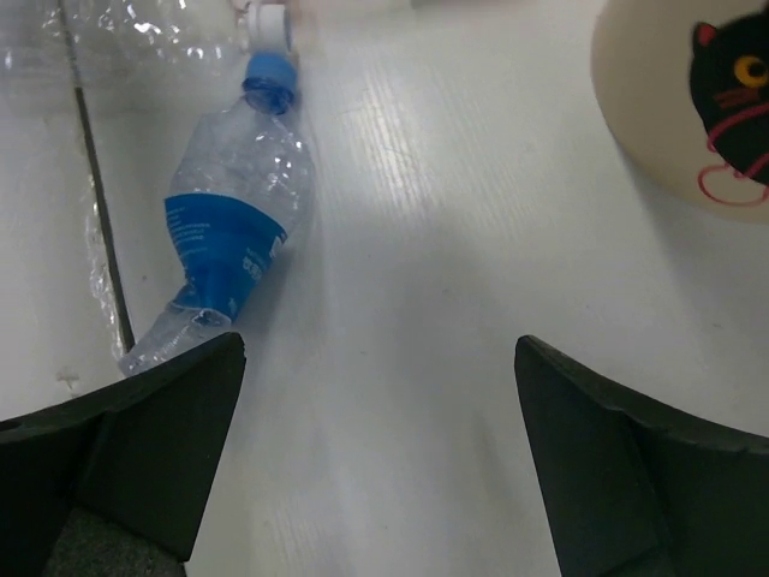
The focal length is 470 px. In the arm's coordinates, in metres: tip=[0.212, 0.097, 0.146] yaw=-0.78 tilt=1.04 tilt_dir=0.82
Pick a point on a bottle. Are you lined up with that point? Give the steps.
Bottle: at (242, 185)
Going straight down, the gripper lands at: (395, 354)
Offset right in the picture ≈ -0.086 m
Offset up in the picture ≈ 0.093 m
Picture right, in the arm's axes = (cos(yaw), sin(yaw)) = (cos(-0.78), sin(-0.78)) = (0.711, -0.703)
Picture up, in the arm's axes = (-sin(yaw), cos(yaw)) = (0.703, 0.711)
Move = offset right × picture right + offset up × picture up = -0.086 × (0.711, -0.703) + 0.093 × (0.703, 0.711) = (0.004, 0.127) m
Goal = tip + move = (0.212, 0.097) + (0.004, 0.127) = (0.216, 0.224) m
Length of the move = √(0.004² + 0.127²) = 0.127 m
Lined up (within 0.02 m)? 0.127 ≥ 0.02, so no
